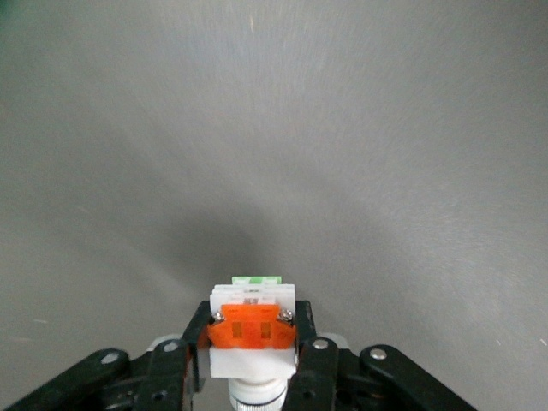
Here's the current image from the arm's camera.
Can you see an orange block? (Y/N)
Y
